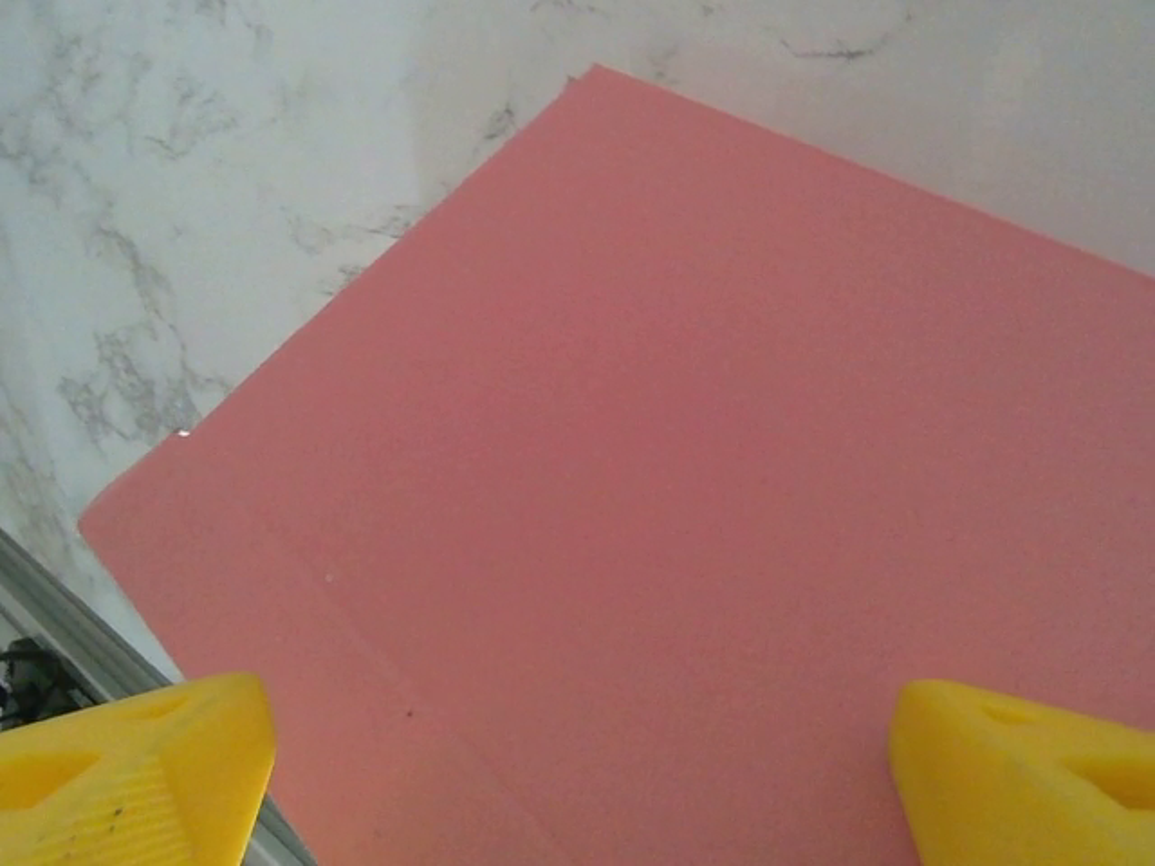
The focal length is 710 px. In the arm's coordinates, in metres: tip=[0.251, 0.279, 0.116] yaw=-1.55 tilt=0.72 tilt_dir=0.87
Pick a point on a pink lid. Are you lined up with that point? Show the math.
Pink lid: at (686, 451)
Spot straight below the gripper: (647, 677)
Error right in the picture ≈ -0.003 m
Error up in the picture ≈ 0.034 m
Picture right, in the arm's axes = (cos(yaw), sin(yaw)) = (cos(-1.55), sin(-1.55)) = (0.021, -1.000)
Picture up, in the arm's axes = (-sin(yaw), cos(yaw)) = (1.000, 0.021)
Move = error right * picture right + error up * picture up = -0.003 * (0.021, -1.000) + 0.034 * (1.000, 0.021) = (0.034, 0.004) m
Target = tip + move = (0.251, 0.279) + (0.034, 0.004) = (0.285, 0.283) m
Distance to move = sqrt(0.034^2 + 0.004^2) = 0.034 m
Lined up (within 0.02 m)? 0.034 >= 0.02, so no
